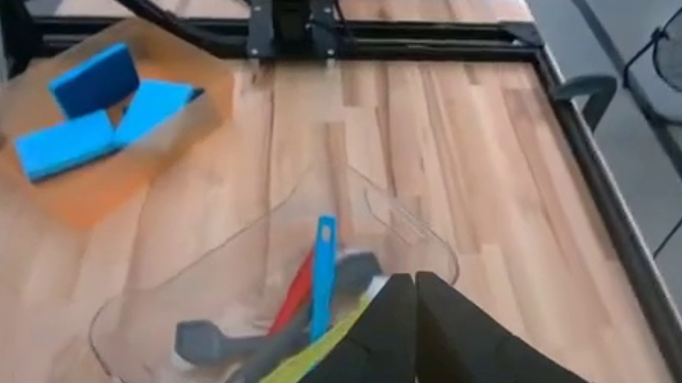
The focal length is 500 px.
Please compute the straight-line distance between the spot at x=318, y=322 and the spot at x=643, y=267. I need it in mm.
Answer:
353mm.
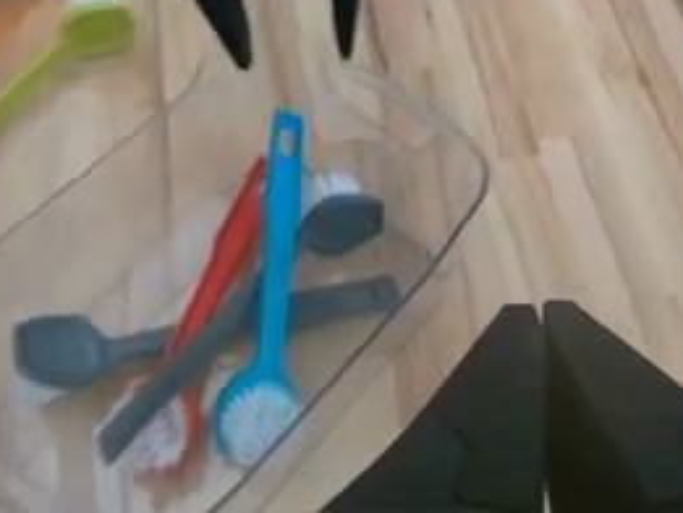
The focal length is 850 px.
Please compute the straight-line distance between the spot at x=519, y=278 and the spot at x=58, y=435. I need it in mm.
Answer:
258mm.
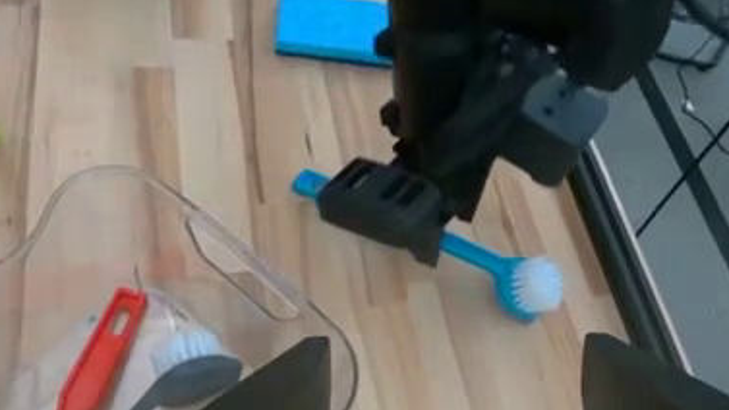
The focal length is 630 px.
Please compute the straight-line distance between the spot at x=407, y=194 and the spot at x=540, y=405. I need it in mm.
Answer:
182mm.
